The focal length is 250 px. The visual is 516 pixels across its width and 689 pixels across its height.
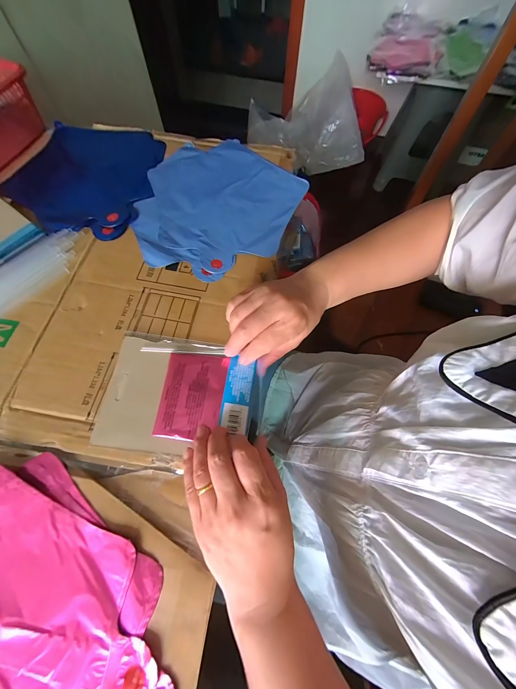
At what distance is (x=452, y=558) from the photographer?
15.3cm

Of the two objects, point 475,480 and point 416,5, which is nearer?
point 475,480

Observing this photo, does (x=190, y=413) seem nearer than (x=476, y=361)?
No

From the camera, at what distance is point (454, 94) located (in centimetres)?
130.2

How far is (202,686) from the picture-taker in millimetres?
616

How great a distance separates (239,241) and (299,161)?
1.53 meters

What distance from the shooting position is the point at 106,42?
868 millimetres

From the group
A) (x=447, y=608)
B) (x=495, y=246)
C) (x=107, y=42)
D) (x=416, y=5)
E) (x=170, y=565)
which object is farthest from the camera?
(x=416, y=5)

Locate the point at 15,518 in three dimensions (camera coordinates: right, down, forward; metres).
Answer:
(-0.211, 0.152, 0.220)

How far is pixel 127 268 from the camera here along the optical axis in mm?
329

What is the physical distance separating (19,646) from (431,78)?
2.10 meters

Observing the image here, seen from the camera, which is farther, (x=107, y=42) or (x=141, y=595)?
(x=107, y=42)

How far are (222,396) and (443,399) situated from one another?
19.4 cm

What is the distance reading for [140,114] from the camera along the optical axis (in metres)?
1.14

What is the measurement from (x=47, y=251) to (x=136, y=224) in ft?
0.38

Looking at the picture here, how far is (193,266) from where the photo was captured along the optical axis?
0.33 metres

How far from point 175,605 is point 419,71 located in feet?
6.62

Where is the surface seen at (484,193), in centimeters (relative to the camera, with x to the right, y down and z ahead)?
(22.2, -14.8, 24.8)

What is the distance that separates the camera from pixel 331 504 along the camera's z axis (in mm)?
271

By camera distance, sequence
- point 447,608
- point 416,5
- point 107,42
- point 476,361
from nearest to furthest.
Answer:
point 447,608 → point 476,361 → point 107,42 → point 416,5

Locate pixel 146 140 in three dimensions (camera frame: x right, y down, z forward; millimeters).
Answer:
(-190, -349, 433)

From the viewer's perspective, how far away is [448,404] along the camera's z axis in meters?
0.19

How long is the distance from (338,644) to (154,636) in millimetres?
214
